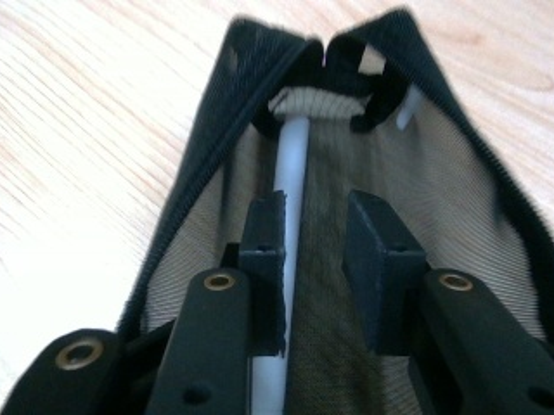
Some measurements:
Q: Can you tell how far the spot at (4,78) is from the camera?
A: Roughly 18.7 centimetres
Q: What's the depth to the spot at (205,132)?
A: Roughly 10.7 centimetres
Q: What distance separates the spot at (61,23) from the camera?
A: Roughly 19.8 centimetres
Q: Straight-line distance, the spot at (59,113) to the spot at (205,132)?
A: Roughly 11.5 centimetres
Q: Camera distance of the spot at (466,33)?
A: Roughly 19.2 centimetres
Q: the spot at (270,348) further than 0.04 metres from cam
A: Yes
